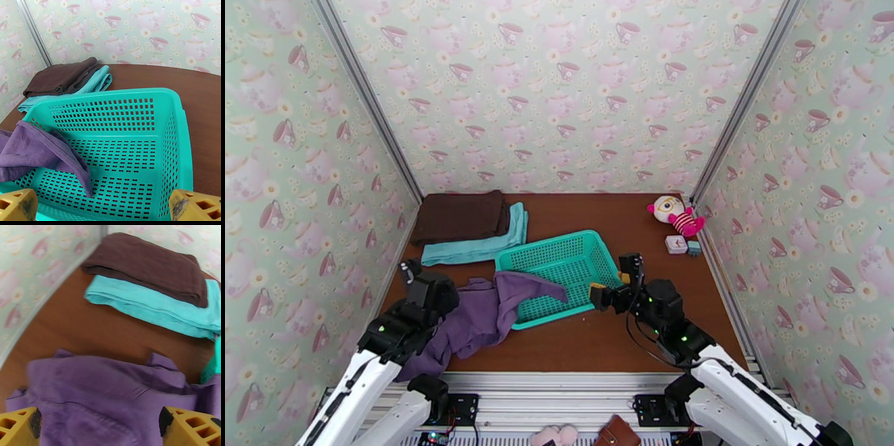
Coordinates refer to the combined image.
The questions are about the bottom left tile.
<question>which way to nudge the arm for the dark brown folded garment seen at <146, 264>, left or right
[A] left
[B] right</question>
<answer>[B]</answer>
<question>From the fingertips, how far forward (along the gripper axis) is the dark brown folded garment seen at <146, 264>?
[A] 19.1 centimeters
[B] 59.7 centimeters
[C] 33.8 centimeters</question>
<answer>[C]</answer>
